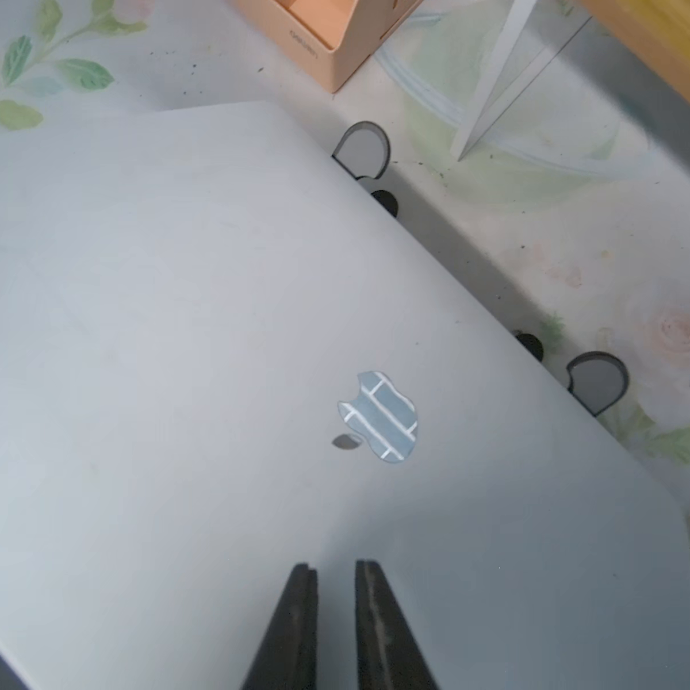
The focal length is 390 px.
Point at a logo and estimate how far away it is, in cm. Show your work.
Location: (380, 415)
Opposite edges: (369, 447), (389, 380)
Span in the image = sqrt((389 - 369)^2 + (447 - 380)^2) = 70 px
Actual span ≈ 2.8 cm
Distance from the camera = focal length * actual span / span in the image = 390 * 2.8 / 70 = 15.6 cm
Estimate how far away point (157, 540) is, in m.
0.098
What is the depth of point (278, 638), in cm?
6.9
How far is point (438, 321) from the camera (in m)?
0.191
